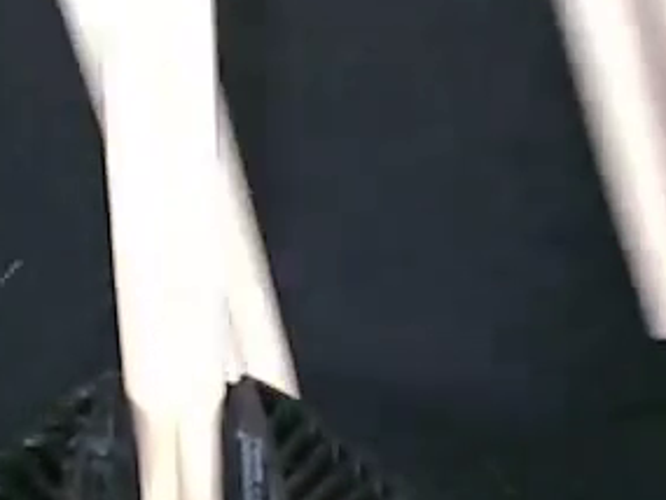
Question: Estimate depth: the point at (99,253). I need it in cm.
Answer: approximately 12.6 centimetres

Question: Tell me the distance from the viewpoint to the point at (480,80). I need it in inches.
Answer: approximately 4.8 inches

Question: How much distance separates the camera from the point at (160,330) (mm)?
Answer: approximately 117 millimetres

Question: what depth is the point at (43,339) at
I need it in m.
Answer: approximately 0.129 metres

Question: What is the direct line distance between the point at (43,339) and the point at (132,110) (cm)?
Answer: approximately 3.6 centimetres

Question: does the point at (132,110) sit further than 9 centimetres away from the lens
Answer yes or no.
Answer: yes

